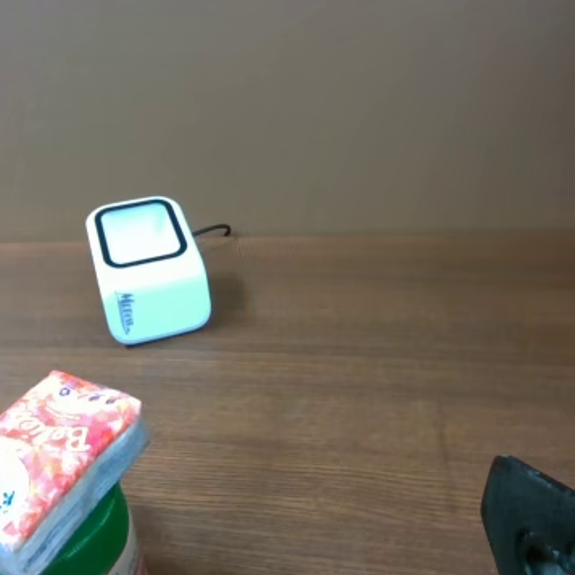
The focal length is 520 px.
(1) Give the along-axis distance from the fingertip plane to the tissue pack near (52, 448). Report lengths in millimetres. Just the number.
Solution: 75
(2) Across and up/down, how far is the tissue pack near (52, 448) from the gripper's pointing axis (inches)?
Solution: left by 2.6, then down by 2.3
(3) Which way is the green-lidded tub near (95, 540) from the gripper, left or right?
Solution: left
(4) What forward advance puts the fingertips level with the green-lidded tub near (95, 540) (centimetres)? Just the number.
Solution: 6.2
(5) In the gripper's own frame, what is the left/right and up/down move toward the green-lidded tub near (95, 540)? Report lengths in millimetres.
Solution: left by 50, then down by 91
